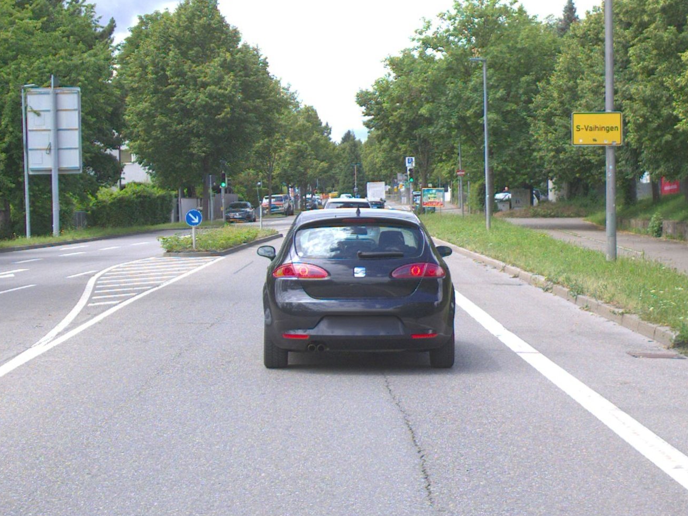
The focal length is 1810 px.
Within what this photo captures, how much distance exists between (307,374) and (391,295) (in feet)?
3.87

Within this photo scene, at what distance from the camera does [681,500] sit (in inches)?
372

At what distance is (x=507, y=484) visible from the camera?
9947mm

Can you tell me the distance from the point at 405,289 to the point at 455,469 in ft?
16.0

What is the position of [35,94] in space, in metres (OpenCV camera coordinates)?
(-12.97, -6.80, 75.89)

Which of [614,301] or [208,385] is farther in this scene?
[614,301]

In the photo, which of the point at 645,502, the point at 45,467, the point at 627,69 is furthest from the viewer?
the point at 627,69

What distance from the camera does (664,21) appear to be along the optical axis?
5618 cm

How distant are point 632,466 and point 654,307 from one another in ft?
38.2

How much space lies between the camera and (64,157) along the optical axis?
7476cm

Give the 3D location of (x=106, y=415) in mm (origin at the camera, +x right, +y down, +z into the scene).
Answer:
(-1703, 1122, 12965)

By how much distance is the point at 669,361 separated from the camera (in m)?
17.5

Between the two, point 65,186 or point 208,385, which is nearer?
point 208,385

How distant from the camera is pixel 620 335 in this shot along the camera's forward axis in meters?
20.4

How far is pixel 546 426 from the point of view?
40.7ft

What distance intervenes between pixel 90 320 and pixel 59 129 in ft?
175

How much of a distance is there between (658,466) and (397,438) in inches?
74.1

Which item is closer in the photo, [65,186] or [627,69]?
[627,69]

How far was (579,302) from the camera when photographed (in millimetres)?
26461

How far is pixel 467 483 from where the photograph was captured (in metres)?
10.1

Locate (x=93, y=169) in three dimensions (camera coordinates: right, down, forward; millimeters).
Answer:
(-10371, -3609, 74791)

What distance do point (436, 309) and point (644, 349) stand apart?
4274 mm

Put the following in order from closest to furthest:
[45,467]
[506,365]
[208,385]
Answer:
[45,467]
[208,385]
[506,365]
